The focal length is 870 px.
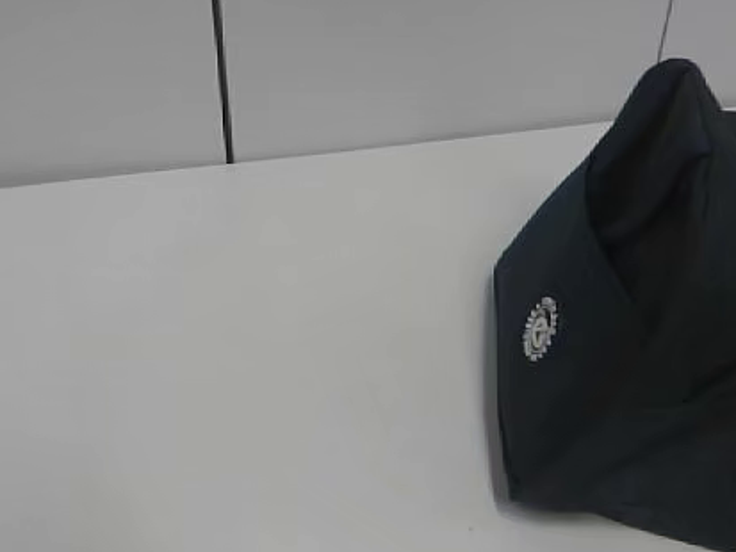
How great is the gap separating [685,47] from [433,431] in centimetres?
43.6

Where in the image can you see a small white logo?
[540,330]

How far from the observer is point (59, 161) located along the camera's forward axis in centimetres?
62.6

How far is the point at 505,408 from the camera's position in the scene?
0.42 m

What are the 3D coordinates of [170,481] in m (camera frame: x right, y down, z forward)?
(-0.094, 0.098, 0.420)

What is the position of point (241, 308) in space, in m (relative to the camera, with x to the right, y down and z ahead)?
(-0.072, 0.019, 0.503)

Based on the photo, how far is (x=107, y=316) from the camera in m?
0.50

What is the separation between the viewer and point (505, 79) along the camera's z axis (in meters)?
0.68

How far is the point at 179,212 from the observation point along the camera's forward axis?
564mm

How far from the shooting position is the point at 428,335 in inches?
19.29

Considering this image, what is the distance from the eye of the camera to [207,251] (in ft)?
1.76

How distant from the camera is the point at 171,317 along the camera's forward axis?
0.50 meters

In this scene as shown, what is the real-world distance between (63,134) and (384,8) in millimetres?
236

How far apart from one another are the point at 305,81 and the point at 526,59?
17.4cm

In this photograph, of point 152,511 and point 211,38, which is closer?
point 152,511

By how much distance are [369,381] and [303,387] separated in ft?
0.12

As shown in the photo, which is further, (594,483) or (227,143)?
(227,143)
